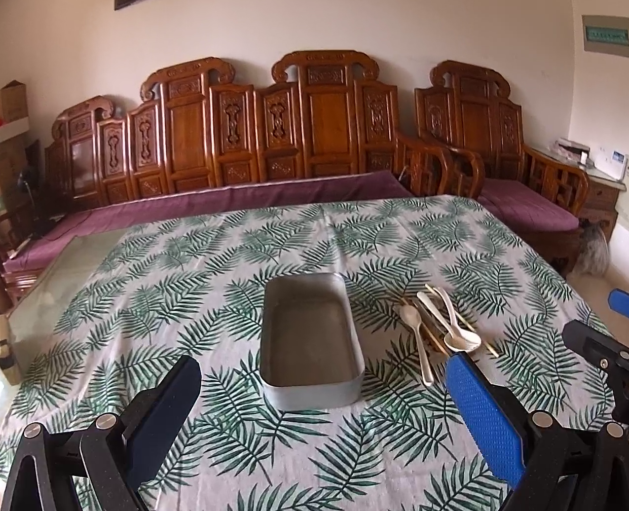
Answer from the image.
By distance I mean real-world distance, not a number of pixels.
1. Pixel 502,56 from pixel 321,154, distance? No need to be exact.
126 centimetres.
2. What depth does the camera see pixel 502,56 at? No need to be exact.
123 centimetres.
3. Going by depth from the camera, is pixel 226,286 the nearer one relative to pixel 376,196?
Yep.
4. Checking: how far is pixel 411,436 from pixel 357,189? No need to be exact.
109 centimetres.
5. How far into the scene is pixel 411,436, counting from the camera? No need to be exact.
29 centimetres.
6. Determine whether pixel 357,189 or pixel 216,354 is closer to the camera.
Pixel 216,354.
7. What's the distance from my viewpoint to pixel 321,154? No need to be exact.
142 centimetres.
